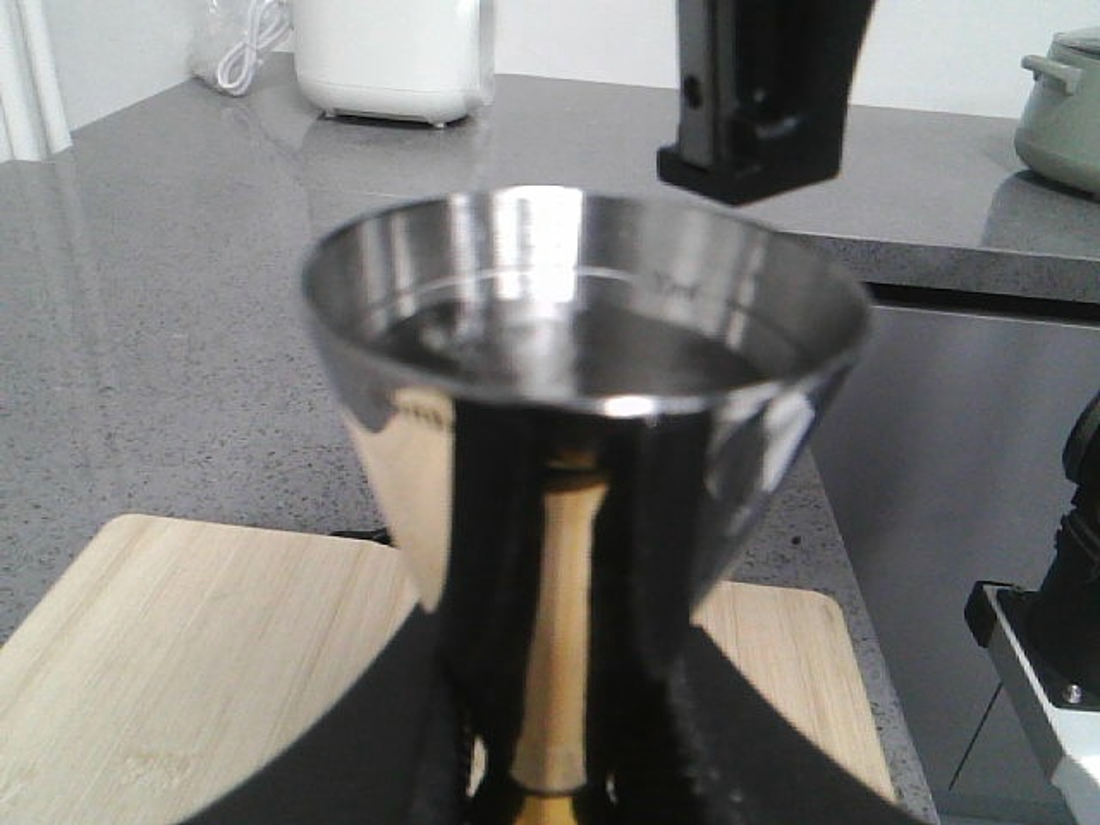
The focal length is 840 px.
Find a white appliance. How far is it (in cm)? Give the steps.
Location: (375, 59)
Opposite edges: (296, 62), (492, 62)
Apparent size = 492 - 296 = 196 px
Actual size ≈ 21.2 cm
Distance from the camera = focal length * actual size / apparent size = 840 * 21.2 / 196 = 90.9 cm
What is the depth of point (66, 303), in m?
0.52
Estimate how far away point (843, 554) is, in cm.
37.2
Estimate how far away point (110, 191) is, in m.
0.69
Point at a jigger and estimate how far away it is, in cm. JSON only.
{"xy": [581, 378], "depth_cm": 10.1}
